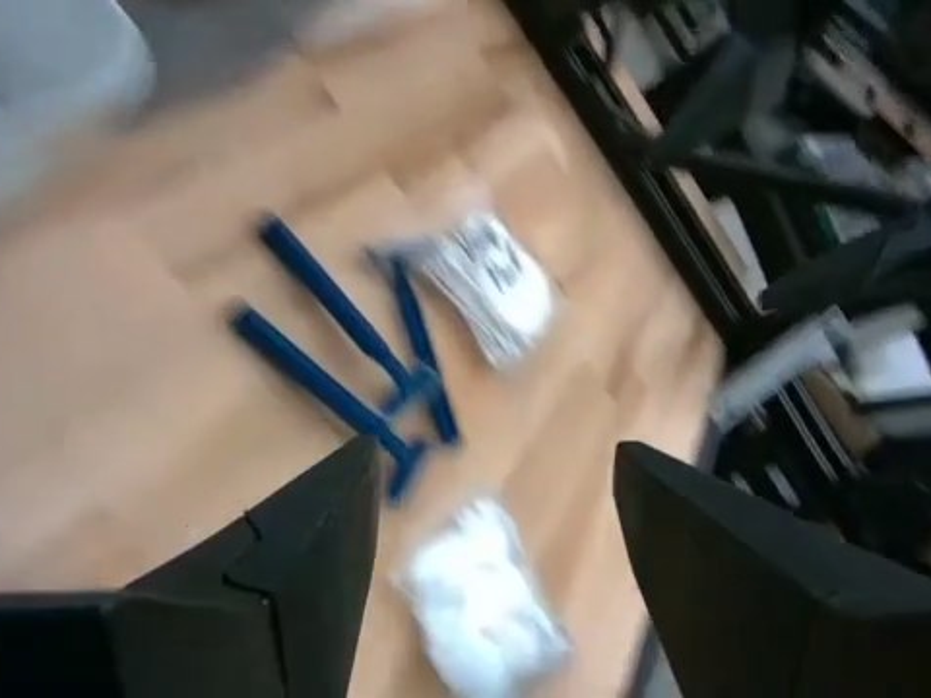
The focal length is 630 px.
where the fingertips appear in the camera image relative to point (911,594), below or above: above
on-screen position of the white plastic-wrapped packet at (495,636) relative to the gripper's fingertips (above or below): below
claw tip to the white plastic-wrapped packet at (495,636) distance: 20 cm
